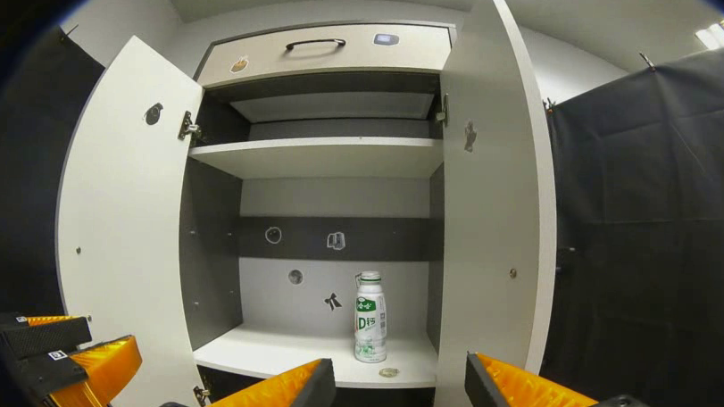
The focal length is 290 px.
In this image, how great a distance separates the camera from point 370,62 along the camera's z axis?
18.14 inches

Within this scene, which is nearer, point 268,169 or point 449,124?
point 449,124

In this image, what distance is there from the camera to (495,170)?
23.7cm

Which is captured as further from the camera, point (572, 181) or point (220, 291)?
point (572, 181)

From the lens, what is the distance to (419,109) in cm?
64.9

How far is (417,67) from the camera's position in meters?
0.455

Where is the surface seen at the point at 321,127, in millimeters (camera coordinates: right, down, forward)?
(-111, -234, 744)

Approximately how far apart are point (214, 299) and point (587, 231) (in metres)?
1.223

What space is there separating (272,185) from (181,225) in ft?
1.027

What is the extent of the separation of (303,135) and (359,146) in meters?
0.313

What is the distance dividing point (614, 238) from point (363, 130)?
3.057ft

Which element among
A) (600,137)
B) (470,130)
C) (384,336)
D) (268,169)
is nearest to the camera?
(470,130)

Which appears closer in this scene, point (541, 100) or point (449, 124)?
point (541, 100)

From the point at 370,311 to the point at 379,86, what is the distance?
0.496m

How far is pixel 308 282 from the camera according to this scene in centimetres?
69.3

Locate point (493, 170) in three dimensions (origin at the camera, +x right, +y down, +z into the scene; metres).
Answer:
(0.121, -0.038, 0.244)

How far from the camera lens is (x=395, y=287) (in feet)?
2.250

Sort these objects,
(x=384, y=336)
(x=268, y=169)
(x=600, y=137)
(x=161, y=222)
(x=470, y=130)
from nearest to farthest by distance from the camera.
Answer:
1. (x=470, y=130)
2. (x=161, y=222)
3. (x=384, y=336)
4. (x=268, y=169)
5. (x=600, y=137)

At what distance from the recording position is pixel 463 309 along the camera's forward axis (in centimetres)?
30.0

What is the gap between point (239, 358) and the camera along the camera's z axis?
0.444 metres

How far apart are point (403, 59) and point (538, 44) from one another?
5.326 ft

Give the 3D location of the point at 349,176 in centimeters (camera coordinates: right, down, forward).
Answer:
(-3.2, -7.8, 71.9)

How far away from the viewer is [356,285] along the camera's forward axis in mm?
690
